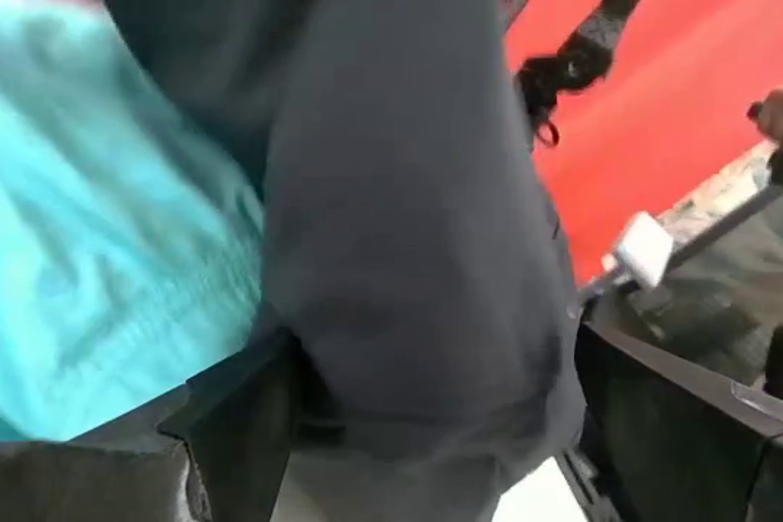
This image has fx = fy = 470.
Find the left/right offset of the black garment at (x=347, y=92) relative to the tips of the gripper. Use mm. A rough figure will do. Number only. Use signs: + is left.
20
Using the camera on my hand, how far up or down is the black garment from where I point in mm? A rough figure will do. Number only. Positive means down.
-56
